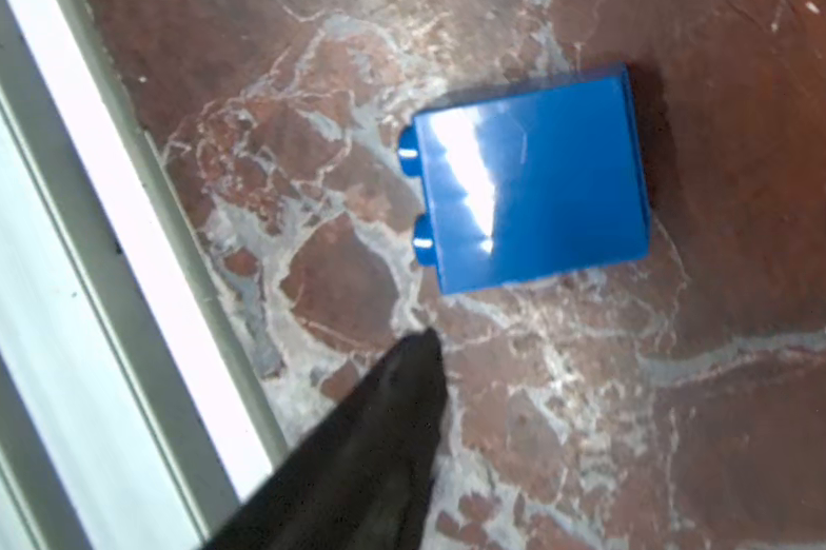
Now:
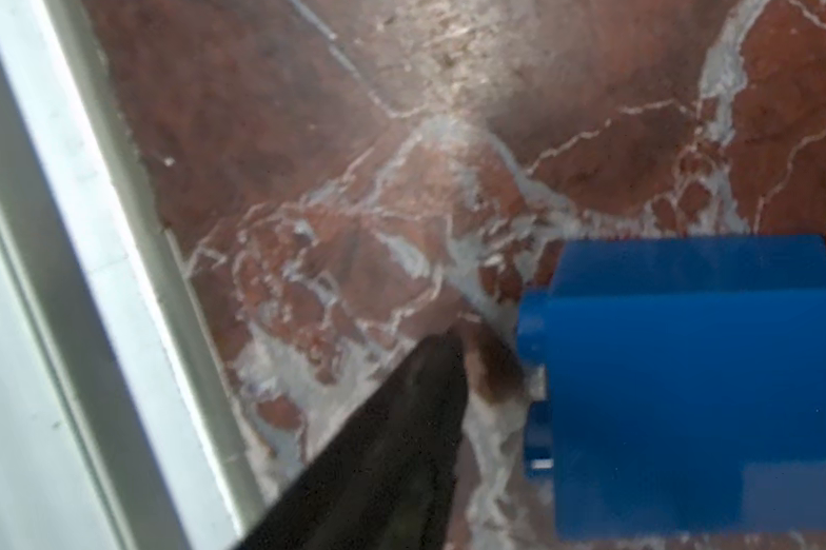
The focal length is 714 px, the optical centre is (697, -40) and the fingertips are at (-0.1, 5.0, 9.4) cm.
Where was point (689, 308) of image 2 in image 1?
[515, 107]
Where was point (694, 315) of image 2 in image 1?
[518, 111]
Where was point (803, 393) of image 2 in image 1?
[606, 157]
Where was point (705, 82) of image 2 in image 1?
out of view
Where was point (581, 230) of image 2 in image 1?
[448, 86]
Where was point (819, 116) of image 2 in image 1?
out of view
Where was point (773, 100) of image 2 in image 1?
out of view
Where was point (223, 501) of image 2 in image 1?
[205, 337]
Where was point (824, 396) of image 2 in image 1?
[623, 158]
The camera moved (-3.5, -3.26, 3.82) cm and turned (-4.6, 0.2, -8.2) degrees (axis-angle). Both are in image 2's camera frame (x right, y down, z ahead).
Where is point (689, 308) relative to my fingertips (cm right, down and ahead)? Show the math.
Match in image 1: (515, 107)
Lens distortion: small
Corrected for the turn = (515, 107) rotated by (4.6, -0.2, 8.2) degrees = (500, 21)
Shift in y = 21 - 308 = -287 px
Pixels from centre = 21 - (-40) = 61 px
Depth = (focal length × move down - pixels from centre × move ahead) / shift = (714 × (-3.26) - 61 × 3.82) / (-287) = (-2327.64 - 233.02) / (-287) = -2560.66 / (-287) = 8.9 cm
Right of the camera ≈ -0.1 cm
Down from the camera ≈ 4.1 cm
From the fingertips = (right, down, depth) - fingertips = (-0.1, 4.1, 8.9) - (-0.1, 5.0, 9.4) = (0.0, -0.9, -0.5) cm
Would closing now pinch that exact spot? maybe
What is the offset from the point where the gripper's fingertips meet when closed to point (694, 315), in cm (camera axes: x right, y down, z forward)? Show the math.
Match in image 1: (518, 111)
Lens distortion: small
Corrected for the turn = (518, 111) rotated by (4.6, -0.2, 8.2) degrees = (502, 26)
Shift in y = 26 - 315 = -289 px
Pixels from centre = 26 - (-40) = 66 px
Depth = (focal length × move down - pixels from centre × move ahead) / shift = (714 × (-3.26) - 66 × 3.82) / (-289) = (-2327.64 - 252.12) / (-289) = -2579.76 / (-289) = 8.9 cm
Right of the camera ≈ 0.0 cm
Down from the camera ≈ 4.2 cm
From the fingertips = (right, down, depth) - fingertips = (0.0, 4.2, 8.9) - (-0.1, 5.0, 9.4) = (0.1, -0.8, -0.5) cm
Would closing now pinch that exact spot? maybe
